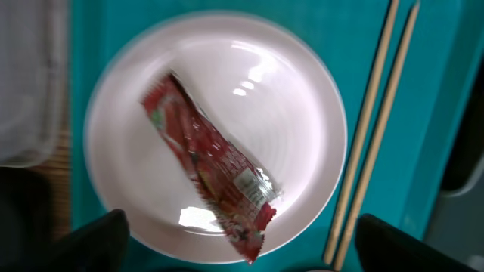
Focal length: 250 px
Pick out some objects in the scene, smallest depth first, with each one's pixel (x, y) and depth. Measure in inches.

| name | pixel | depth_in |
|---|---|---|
| clear plastic container | [32, 44] | 6.3 |
| black object | [25, 205] | 6.7 |
| white plate | [258, 84] | 7.4 |
| red snack packet | [238, 192] | 7.5 |
| wooden chopstick | [398, 66] | 8.0 |
| teal tray | [445, 51] | 8.2 |
| wooden chopstick | [364, 120] | 8.3 |

